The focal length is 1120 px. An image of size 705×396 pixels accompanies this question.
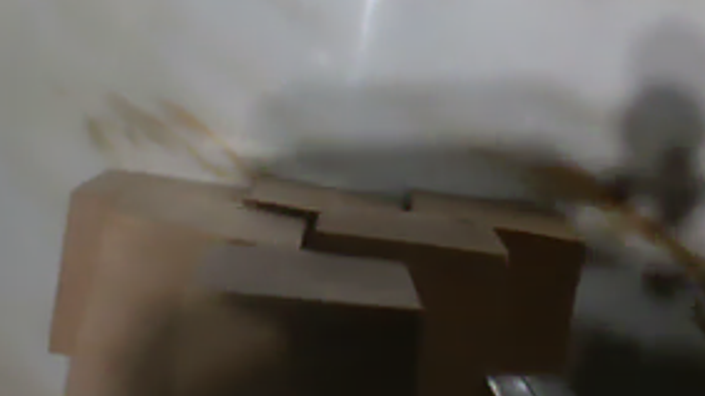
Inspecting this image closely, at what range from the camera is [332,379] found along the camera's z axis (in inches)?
8.88

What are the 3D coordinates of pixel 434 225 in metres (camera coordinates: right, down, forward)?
(0.022, 0.007, 0.304)

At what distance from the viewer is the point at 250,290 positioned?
225mm

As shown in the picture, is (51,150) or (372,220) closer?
(372,220)

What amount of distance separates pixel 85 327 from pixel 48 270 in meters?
0.104

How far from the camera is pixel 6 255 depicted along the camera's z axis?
0.373 meters

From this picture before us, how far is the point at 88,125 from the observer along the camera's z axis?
36.7cm

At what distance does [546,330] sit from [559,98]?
0.266 feet

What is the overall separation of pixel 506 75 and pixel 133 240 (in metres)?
0.147

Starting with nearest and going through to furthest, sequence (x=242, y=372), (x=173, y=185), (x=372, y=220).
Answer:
(x=242, y=372)
(x=372, y=220)
(x=173, y=185)

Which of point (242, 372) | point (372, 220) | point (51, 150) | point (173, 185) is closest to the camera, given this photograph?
point (242, 372)

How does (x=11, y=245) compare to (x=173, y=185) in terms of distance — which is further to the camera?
(x=11, y=245)

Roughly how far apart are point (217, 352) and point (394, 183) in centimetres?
15.5

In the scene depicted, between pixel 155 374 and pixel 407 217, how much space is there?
0.273 ft

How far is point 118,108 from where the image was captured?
0.366m

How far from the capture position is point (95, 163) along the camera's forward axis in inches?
14.51

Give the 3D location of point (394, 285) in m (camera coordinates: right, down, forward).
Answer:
(0.009, 0.019, 0.244)

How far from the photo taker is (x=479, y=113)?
0.367 metres

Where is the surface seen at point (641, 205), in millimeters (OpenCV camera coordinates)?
(95, 2, 371)

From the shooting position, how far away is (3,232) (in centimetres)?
37.2

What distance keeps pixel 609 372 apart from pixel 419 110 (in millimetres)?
108

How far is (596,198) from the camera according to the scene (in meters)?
0.371
